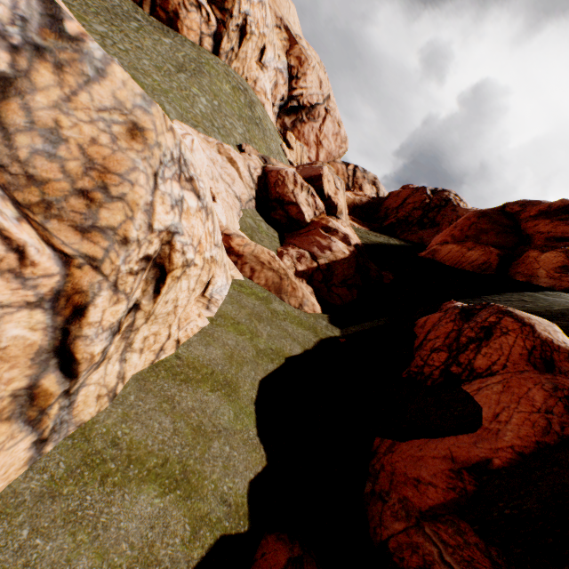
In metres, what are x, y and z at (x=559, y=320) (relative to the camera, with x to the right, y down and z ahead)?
(12.04, 1.58, 12.45)

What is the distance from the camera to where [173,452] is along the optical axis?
23.9 ft

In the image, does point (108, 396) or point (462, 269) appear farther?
point (462, 269)

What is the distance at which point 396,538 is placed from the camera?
757 centimetres

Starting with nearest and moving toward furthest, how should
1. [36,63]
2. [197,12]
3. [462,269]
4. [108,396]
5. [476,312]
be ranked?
[36,63]
[108,396]
[476,312]
[462,269]
[197,12]

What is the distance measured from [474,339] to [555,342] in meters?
2.38

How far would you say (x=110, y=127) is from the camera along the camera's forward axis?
5.66m

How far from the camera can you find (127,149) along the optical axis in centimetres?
584

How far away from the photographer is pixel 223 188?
2056 centimetres

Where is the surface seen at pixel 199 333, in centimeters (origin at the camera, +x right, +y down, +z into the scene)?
(-319, 186, 1070)

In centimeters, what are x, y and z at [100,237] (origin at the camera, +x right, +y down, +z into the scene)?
(-347, -88, 538)

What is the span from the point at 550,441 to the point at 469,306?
6546mm

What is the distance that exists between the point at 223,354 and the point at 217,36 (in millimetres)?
45115

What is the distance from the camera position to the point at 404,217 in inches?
1693

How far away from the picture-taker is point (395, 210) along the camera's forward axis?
45.9 meters

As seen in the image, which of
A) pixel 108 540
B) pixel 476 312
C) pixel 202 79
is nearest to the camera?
pixel 108 540

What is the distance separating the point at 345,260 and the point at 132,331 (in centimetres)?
1664

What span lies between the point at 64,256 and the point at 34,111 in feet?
8.42

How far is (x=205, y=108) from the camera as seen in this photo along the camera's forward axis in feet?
87.9

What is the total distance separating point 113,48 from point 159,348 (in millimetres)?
24838

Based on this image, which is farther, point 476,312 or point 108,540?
point 476,312

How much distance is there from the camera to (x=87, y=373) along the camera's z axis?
6.19 m

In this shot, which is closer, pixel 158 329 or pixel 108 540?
pixel 108 540
